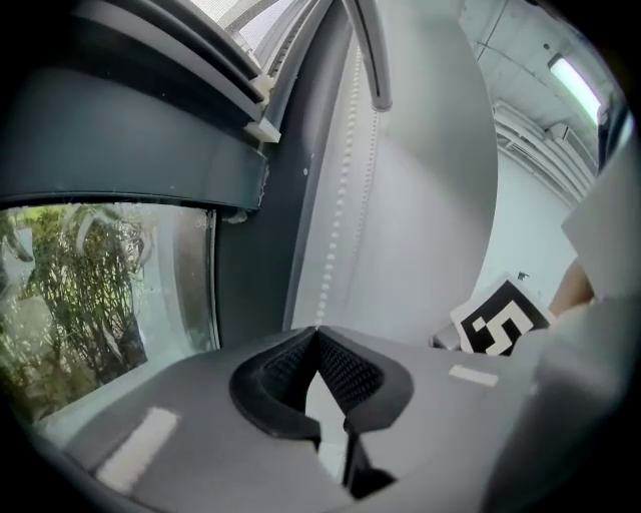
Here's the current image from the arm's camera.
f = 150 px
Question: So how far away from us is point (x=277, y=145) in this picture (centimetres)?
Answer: Somewhere near 14.9 centimetres.

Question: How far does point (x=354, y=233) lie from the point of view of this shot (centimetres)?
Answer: 18.0 centimetres or so.

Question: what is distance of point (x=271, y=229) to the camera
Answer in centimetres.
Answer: Roughly 16.9 centimetres.

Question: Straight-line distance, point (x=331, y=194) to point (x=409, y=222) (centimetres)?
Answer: Straight line: 9.9 centimetres.

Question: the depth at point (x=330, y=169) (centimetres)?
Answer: I'd say 17.4 centimetres.

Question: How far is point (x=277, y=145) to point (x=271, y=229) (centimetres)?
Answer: My estimate is 9.9 centimetres.

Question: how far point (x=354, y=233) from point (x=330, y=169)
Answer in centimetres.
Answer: About 8.6 centimetres, straight-line.

